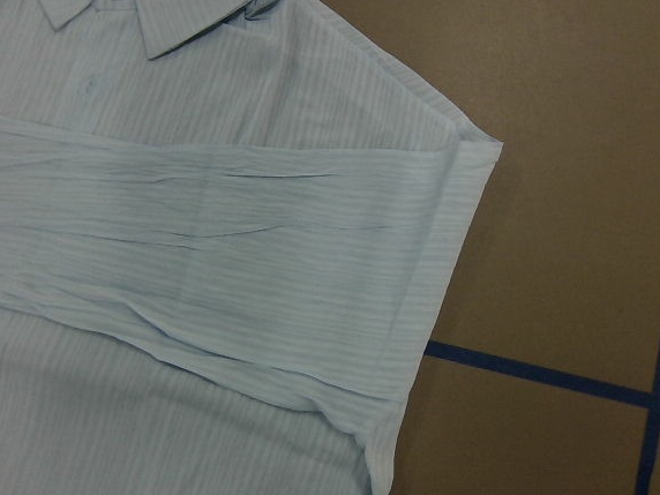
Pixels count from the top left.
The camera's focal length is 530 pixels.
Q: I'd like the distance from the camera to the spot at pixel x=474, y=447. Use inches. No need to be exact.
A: 13 in
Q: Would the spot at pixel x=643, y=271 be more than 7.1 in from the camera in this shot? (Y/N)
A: Y
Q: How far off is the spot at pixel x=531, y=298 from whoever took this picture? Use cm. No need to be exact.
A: 34 cm
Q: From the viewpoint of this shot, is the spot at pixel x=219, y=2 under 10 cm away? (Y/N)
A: N
